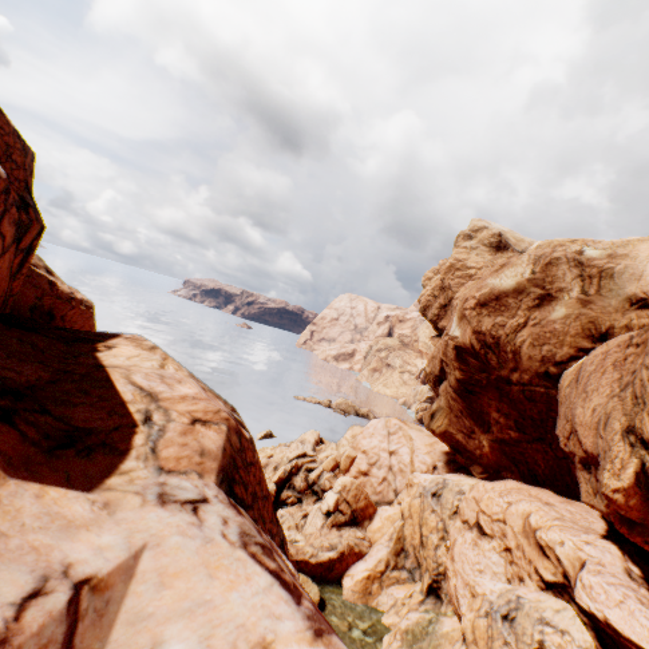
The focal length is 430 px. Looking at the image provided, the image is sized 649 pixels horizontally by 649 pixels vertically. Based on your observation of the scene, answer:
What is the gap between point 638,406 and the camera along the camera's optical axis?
46.9 ft

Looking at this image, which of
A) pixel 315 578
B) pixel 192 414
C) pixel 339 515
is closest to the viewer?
pixel 192 414

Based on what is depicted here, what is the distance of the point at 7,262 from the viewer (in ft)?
50.5

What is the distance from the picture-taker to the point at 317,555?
31.2m

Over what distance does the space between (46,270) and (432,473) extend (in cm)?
3158

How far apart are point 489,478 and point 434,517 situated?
14.8 ft

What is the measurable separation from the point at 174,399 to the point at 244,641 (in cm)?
710

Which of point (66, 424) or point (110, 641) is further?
point (66, 424)

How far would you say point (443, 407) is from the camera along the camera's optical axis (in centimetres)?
3104

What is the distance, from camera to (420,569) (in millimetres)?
29588

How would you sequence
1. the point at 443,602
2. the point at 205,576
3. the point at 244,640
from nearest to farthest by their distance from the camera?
the point at 244,640
the point at 205,576
the point at 443,602

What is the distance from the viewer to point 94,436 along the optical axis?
10.5m

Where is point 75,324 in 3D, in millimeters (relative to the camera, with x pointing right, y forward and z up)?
(-13814, 23719, 22)

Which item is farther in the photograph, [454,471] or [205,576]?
[454,471]

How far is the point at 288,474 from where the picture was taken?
4048 centimetres

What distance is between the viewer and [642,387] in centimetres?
1415

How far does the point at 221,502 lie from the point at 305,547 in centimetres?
2406

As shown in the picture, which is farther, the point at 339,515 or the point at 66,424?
the point at 339,515

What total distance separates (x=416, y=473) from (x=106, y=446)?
2809 cm

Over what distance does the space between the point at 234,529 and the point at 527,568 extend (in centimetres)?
1688

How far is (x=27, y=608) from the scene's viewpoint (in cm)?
637

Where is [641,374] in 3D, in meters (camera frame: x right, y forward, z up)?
(10.73, 14.61, -1.66)

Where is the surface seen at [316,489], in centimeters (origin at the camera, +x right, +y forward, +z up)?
(-75, 4033, -1520)
